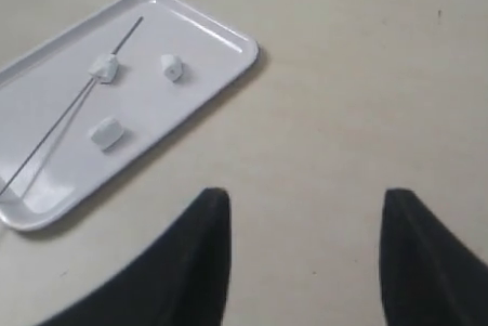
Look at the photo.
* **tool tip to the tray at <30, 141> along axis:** 330 mm
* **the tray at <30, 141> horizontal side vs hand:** Left
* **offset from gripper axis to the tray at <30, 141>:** 243 mm left, 141 mm down
